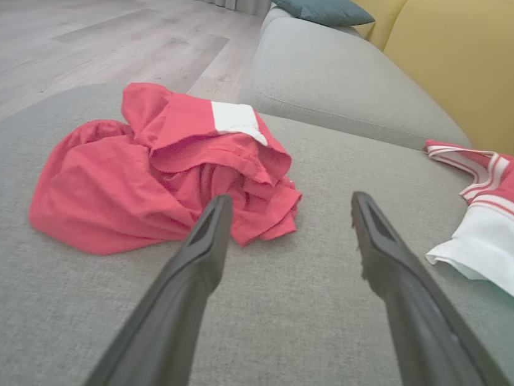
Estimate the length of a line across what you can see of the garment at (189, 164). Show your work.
Physical span ≈ 19.5 cm
Endpoints: (41, 173), (290, 158)
Span in pixels = √((290 − 41)² + (173 − 158)²) = 249 px
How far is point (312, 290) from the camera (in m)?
0.214
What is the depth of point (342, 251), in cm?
24.9
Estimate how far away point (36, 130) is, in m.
0.298
